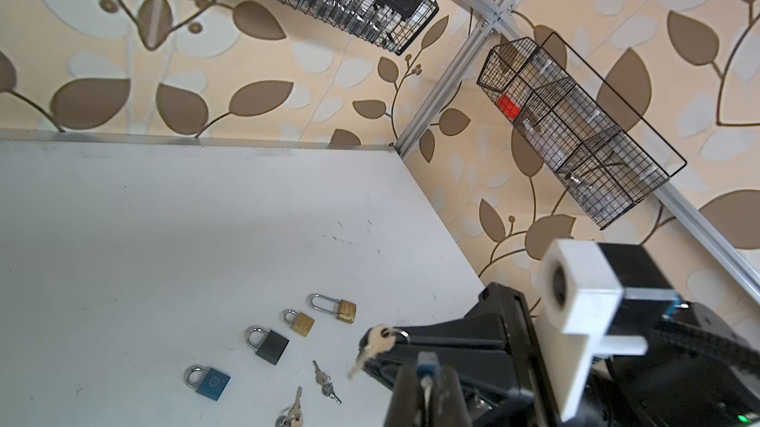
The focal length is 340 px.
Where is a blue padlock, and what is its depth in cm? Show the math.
Pixel: (210, 388)
Endpoints: (186, 372), (224, 389)
Apparent size = √((224 - 186)² + (389 - 372)²) = 42 px
Physical size ≈ 4.5 cm
Distance from the camera = focal length × physical size / apparent size = 340 × 4.5 / 42 = 36.4 cm
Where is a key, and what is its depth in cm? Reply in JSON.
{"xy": [284, 419], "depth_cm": 39.8}
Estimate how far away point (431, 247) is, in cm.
77.1
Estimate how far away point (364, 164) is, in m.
0.814
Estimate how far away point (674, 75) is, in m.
0.606
